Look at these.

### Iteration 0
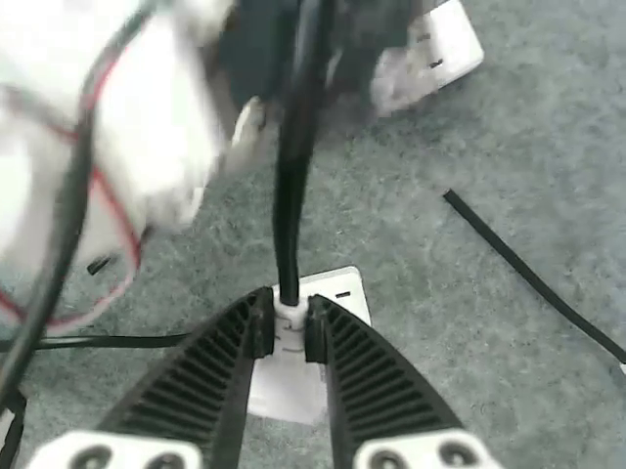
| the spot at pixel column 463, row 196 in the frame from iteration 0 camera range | 24.4 cm |

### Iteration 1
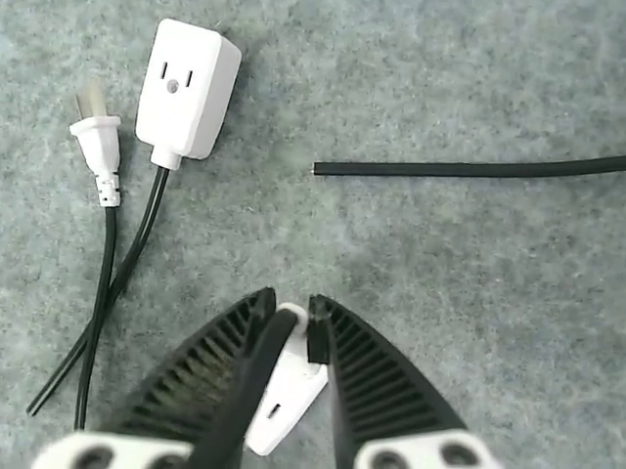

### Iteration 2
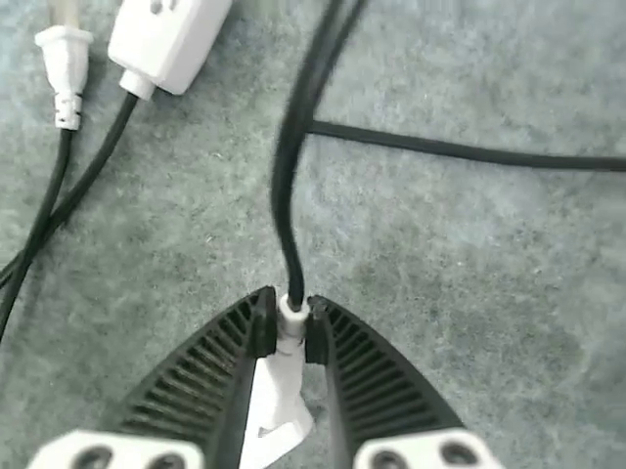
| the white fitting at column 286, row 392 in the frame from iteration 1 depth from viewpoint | 17.3 cm |
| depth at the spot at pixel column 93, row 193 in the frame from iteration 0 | 22.4 cm |
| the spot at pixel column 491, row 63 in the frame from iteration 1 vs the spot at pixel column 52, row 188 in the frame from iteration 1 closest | the spot at pixel column 491, row 63 in the frame from iteration 1 |
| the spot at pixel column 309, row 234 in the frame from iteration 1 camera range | 19.5 cm |
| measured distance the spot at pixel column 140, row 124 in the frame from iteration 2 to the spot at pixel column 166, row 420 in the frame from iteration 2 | 15.4 cm |
